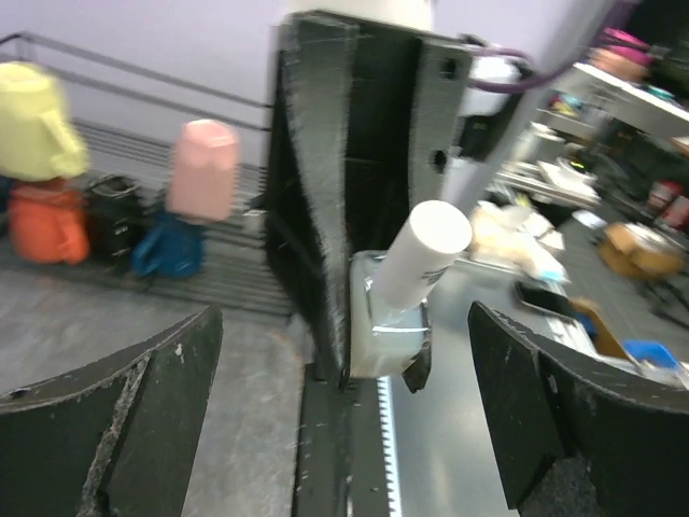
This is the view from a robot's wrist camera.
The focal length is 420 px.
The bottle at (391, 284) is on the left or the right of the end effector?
right
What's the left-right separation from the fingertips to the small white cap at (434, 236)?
right 22 millimetres
